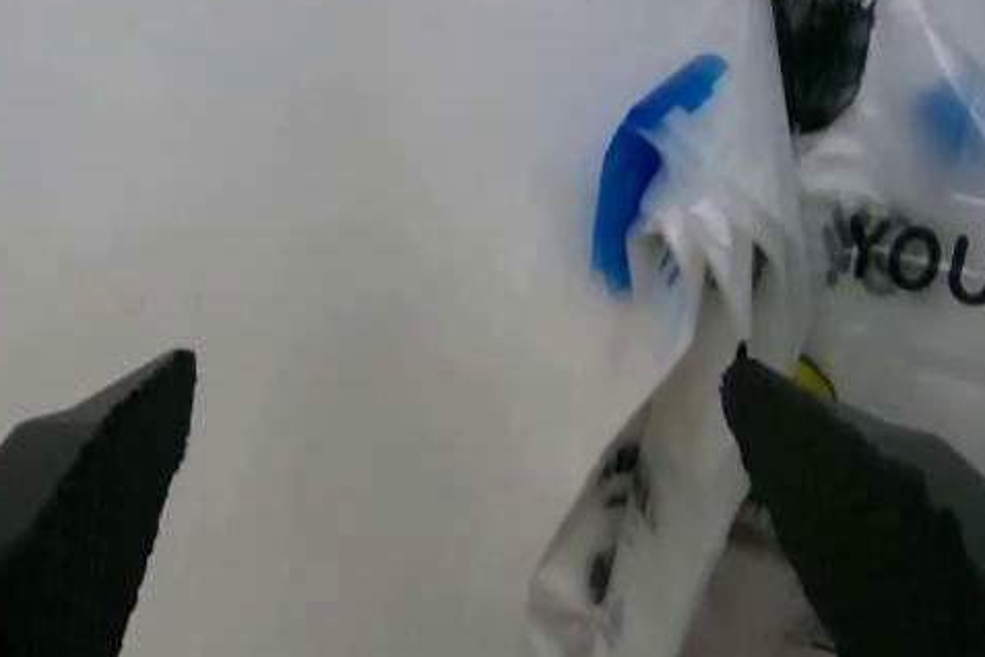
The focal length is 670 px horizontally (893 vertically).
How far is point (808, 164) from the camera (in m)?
0.436
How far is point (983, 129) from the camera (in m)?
0.431
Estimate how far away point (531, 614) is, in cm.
49.1
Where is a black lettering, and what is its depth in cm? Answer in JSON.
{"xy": [903, 265], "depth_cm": 42.7}
